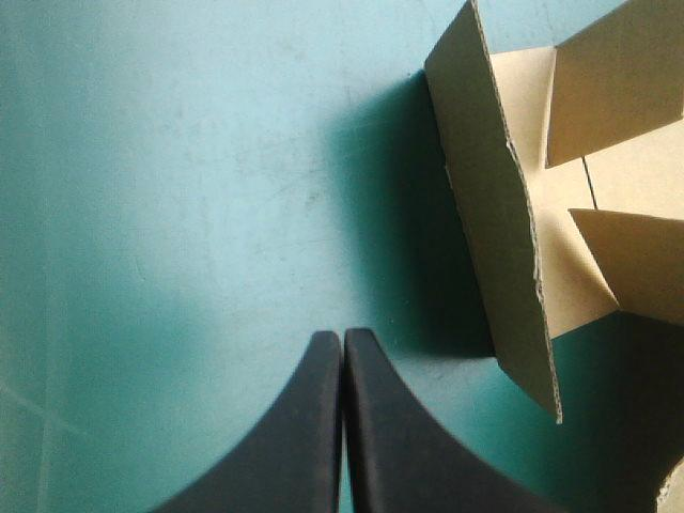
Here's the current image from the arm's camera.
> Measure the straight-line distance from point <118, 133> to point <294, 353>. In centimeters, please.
13.9 cm
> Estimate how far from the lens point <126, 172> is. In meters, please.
0.252 m
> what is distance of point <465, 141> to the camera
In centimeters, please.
28.5 cm
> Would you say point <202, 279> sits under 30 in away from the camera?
yes
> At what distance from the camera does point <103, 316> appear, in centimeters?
24.2 cm
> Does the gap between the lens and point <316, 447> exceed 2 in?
yes
